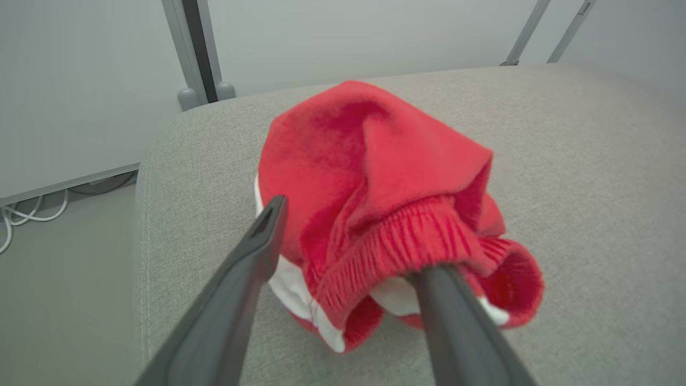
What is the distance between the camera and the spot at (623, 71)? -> About 746 mm from the camera.
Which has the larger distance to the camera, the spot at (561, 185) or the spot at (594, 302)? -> The spot at (561, 185), by depth.
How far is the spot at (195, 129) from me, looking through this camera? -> Depth: 306 mm.
